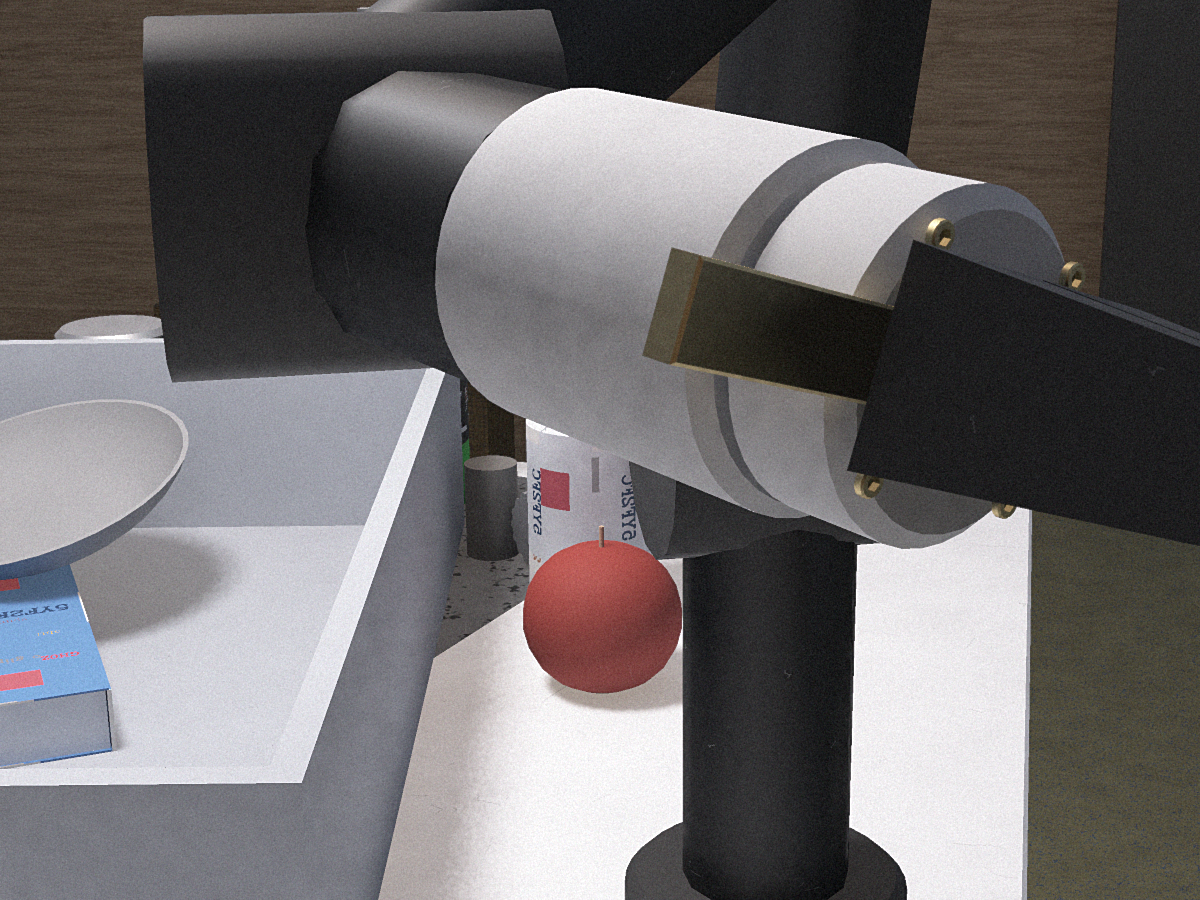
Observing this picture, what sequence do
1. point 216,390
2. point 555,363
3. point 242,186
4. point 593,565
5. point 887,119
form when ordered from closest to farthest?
point 555,363 → point 242,186 → point 887,119 → point 593,565 → point 216,390

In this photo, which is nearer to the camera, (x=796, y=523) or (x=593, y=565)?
(x=796, y=523)

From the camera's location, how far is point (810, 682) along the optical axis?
60.3cm

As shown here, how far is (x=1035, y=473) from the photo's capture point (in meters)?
0.23

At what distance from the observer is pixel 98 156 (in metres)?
3.73

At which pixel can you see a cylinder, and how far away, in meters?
(490,507), 1.064 meters

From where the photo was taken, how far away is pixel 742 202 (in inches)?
10.73

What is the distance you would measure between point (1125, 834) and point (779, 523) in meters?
1.88

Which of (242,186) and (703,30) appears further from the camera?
(703,30)

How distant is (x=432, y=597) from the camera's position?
93.0 centimetres

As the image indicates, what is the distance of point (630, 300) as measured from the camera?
282 millimetres

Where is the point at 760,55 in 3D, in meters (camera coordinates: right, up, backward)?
(0.045, 0.109, -0.508)

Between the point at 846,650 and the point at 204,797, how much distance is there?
0.706ft

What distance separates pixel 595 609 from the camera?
2.791 feet

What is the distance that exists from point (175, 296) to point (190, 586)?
2.290 ft

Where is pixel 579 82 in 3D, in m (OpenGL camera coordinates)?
(-0.004, 0.079, -0.393)

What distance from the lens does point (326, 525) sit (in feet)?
3.71

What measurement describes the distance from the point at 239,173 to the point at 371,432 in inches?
30.22
